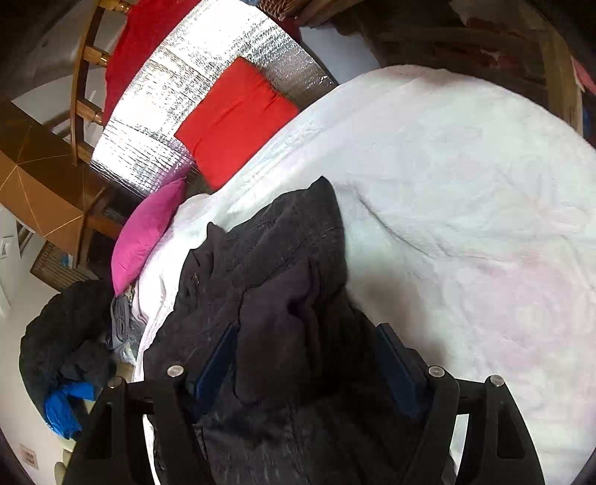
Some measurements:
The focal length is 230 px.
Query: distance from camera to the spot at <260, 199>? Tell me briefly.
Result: Looking through the camera, the spot at <260, 199> is about 0.385 meters away.
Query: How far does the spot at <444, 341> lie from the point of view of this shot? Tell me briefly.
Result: Measured from the camera, the spot at <444, 341> is 0.123 meters away.
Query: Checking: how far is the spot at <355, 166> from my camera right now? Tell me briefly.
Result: From the viewpoint of this photo, the spot at <355, 166> is 0.251 meters away.
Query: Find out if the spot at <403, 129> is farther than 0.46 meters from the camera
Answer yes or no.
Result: No
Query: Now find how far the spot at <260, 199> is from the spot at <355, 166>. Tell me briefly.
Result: Measured point to point, the spot at <355, 166> and the spot at <260, 199> are 0.191 meters apart.
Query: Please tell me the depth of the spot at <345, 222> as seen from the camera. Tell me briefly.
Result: The z-distance from the camera to the spot at <345, 222> is 0.233 meters.
